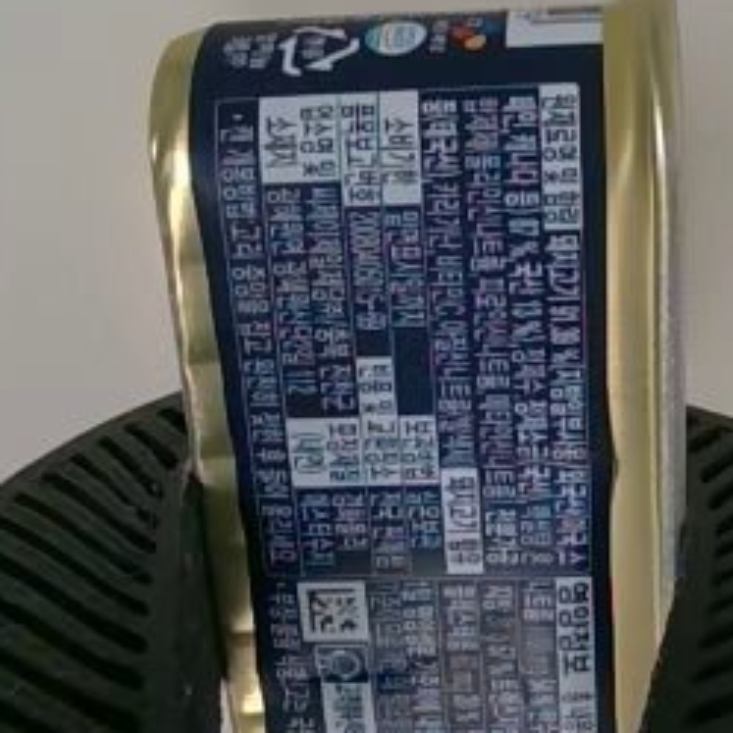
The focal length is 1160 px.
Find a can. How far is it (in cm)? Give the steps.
Location: (434, 404)
Edges: (187, 412), (682, 400)
Apparent size = √((682 − 187)² + (412 − 400)²) = 495 px
True size ≈ 4.5 cm
Depth = focal length × true size ÷ apparent size = 1160 × 4.5 ÷ 495 = 10.5 cm
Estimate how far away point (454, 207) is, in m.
0.099
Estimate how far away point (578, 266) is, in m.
0.099
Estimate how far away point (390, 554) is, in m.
0.108
